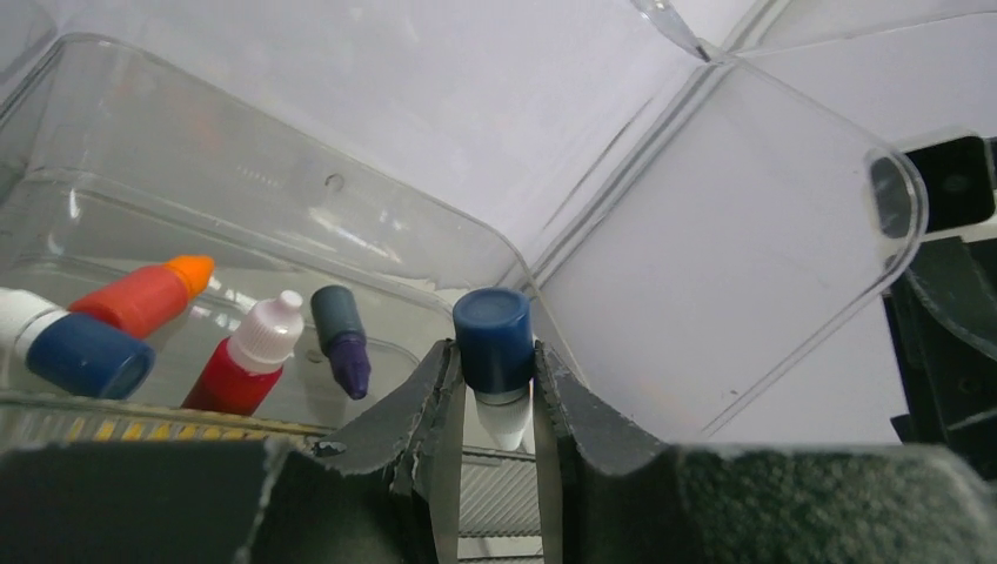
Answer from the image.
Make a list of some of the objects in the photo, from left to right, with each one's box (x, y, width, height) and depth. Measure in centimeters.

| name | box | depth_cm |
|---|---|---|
| red and orange bottle | [68, 255, 146, 85] | 16.7 |
| red bottle | [182, 290, 121, 126] | 15.3 |
| black plastic part | [310, 286, 56, 68] | 23.6 |
| dark purple bottle | [310, 286, 62, 114] | 22.7 |
| clear plastic container | [537, 56, 389, 383] | 64.5 |

